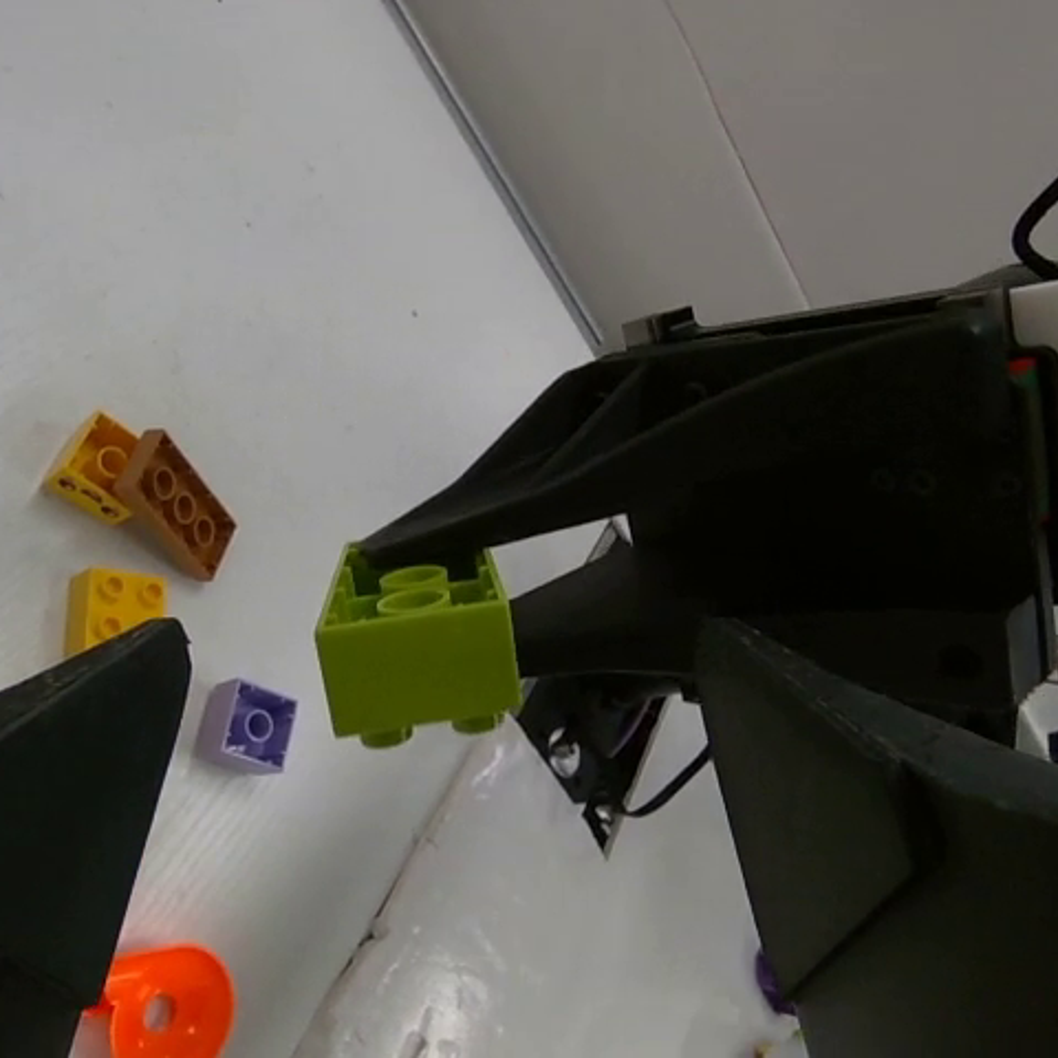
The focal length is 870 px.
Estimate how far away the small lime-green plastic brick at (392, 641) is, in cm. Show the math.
Physical size ≈ 3.3 cm
Endpoints: (318, 652), (510, 625)
Size in pixels = sqrt((510 - 318)^2 + (652 - 625)^2) = 194 px
Depth = focal length * physical size / size in pixels = 870 * 3.3 / 194 = 14.8 cm
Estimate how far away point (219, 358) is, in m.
0.423
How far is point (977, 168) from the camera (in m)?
0.589
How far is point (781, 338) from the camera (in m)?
0.173
